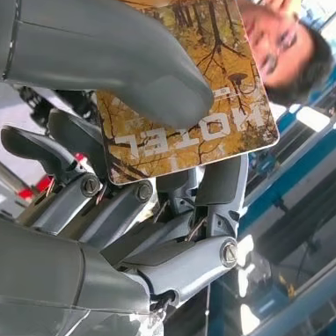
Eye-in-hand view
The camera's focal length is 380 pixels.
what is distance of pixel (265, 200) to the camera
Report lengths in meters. 4.758 meters.
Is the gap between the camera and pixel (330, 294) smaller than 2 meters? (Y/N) N.
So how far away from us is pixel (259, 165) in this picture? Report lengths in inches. 196.1 inches.
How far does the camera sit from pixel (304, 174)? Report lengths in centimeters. 447.5 centimeters.
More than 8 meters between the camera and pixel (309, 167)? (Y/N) N.
